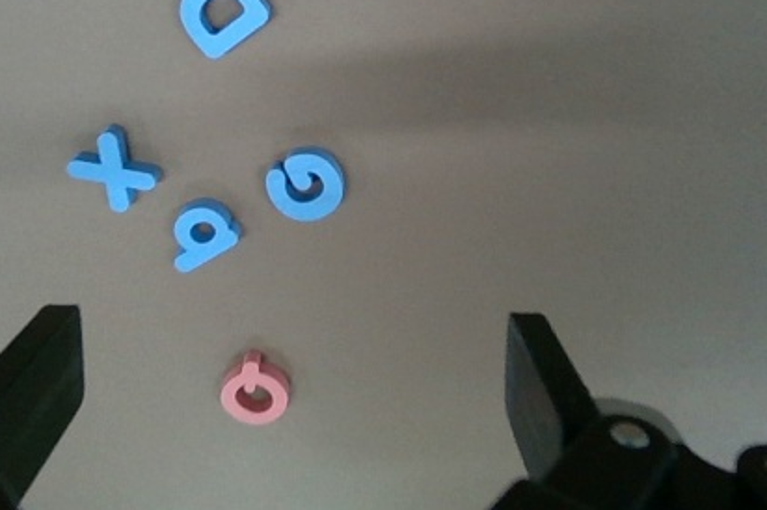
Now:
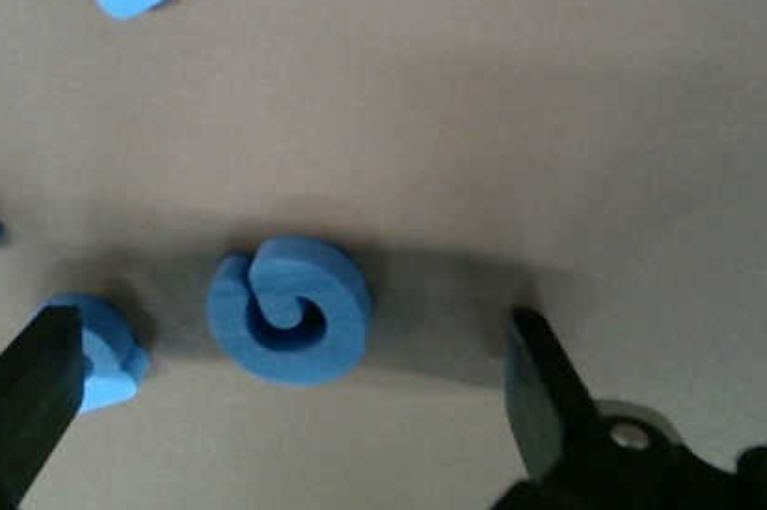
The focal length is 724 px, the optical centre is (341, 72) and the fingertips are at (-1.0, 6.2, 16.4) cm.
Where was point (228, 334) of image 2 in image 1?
[278, 198]
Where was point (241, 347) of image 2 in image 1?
[286, 204]
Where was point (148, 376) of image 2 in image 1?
[242, 231]
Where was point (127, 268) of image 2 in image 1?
[225, 178]
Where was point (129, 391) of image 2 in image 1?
[234, 240]
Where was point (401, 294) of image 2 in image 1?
[356, 164]
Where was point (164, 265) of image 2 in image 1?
[243, 172]
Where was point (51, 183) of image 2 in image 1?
[185, 142]
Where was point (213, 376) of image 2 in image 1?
[273, 227]
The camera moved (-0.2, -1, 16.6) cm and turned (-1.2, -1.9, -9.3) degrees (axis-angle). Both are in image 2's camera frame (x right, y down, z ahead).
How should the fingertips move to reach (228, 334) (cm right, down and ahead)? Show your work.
In image 1: (278, 198)
Lens distortion: small
With the camera's turn undone = (278, 198) rotated by (1.2, 1.9, 9.3) degrees = (284, 172)
Parallax in y = 172 - 334 = -162 px
Pixels from centre = 172 - 72 = 100 px
Depth = (focal length × move down - pixels from centre × move ahead) / parallax = (724 × (-1) - 100 × 16.6) / (-162) = (-724 - 1660) / (-162) = -2384 / (-162) = 14.7 cm
Right of the camera = (x - centre x) × depth / focal length = (228 - 341) × 14.7 / 724 = -2.3 cm
Down from the camera = (y - centre y) × depth / focal length = (334 - 72) × 14.7 / 724 = 5.3 cm
From the fingertips = (right, down, depth) - fingertips = (-2.3, 5.3, 14.7) - (-1.0, 6.2, 16.4) = (-1.3, -0.9, -1.7) cm
Would the fingertips close on that exact spot? maybe
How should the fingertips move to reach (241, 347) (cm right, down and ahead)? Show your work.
In image 1: (286, 204)
Lens distortion: small
With the camera's turn undone = (286, 204) rotated by (1.2, 1.9, 9.3) degrees = (291, 180)
Parallax in y = 180 - 347 = -167 px
Pixels from centre = 180 - 72 = 108 px
Depth = (focal length × move down - pixels from centre × move ahead) / parallax = (724 × (-1) - 108 × 16.6) / (-167) = (-724 - 1792.8) / (-167) = -2516.8 / (-167) = 15.1 cm
Right of the camera = (x - centre x) × depth / focal length = (241 - 341) × 15.1 / 724 = -2.1 cm
Down from the camera = (y - centre y) × depth / focal length = (347 - 72) × 15.1 / 724 = 5.7 cm
From the fingertips = (right, down, depth) - fingertips = (-2.1, 5.7, 15.1) - (-1.0, 6.2, 16.4) = (-1.1, -0.5, -1.3) cm
Would the fingertips close on that exact spot? yes
